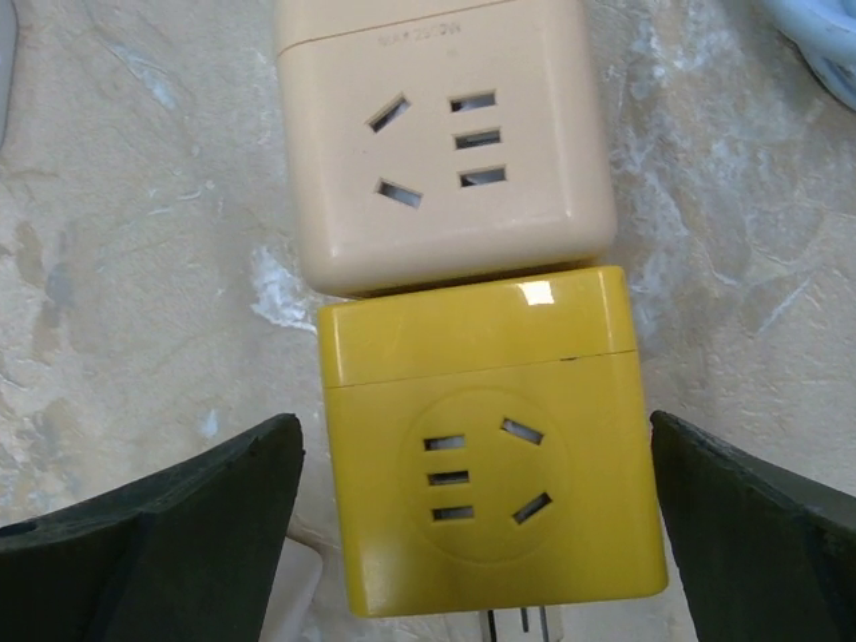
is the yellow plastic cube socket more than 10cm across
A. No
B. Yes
A
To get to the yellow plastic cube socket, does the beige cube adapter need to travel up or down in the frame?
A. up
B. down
B
